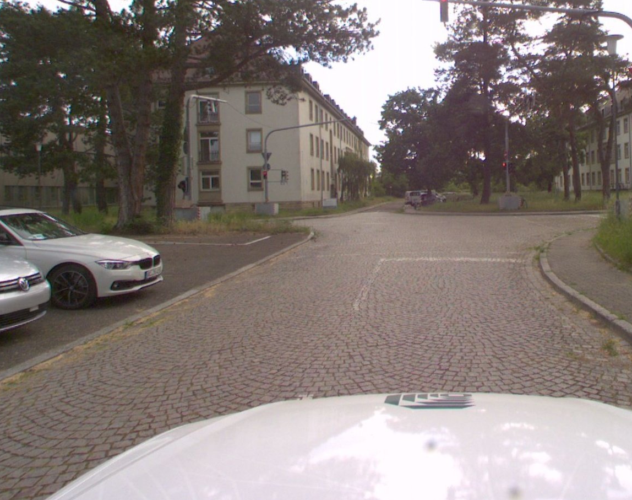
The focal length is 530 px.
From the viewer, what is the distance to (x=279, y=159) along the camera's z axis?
163 feet

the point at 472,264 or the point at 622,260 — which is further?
the point at 472,264

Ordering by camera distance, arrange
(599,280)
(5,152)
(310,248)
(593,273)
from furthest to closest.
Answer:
(5,152), (310,248), (593,273), (599,280)

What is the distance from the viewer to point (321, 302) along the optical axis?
7.89 metres

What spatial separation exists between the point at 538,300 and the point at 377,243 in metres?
9.52

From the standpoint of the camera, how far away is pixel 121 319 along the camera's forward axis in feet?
26.7

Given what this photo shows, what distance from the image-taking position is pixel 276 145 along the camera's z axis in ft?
163

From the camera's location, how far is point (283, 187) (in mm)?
49936

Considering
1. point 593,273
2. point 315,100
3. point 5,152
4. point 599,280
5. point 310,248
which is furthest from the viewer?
point 315,100

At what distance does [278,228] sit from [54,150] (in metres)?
30.8

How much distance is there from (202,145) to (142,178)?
3102 centimetres

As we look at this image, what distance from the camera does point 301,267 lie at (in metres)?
12.1

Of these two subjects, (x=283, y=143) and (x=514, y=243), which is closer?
(x=514, y=243)

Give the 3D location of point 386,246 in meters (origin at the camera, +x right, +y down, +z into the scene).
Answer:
(2.14, -0.11, 15.67)

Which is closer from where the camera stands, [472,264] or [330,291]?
[330,291]

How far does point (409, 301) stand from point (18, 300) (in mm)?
4615

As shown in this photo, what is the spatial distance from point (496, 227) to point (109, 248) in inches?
659

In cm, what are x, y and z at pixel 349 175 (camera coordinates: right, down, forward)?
(459, -938, 6750)

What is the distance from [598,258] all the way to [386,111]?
48543mm

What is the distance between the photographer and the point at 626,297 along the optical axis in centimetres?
652

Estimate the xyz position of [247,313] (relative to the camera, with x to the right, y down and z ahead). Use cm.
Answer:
(-84, 83, 766)

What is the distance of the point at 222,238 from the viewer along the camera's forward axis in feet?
65.7

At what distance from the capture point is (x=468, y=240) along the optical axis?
1637 centimetres
